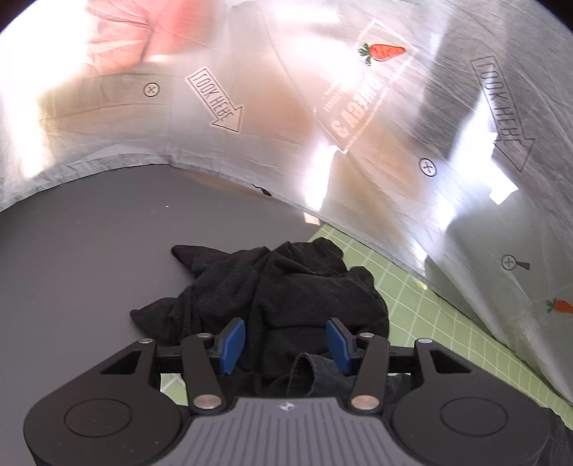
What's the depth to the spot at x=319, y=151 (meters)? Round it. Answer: 0.44 m.
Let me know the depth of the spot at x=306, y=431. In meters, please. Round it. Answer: 0.05 m.
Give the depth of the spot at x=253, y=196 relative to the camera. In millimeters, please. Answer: 499 mm.
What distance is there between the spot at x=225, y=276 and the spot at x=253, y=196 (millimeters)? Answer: 251 mm.
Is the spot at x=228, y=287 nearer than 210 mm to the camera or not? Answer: No.
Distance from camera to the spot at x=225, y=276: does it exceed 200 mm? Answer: Yes.
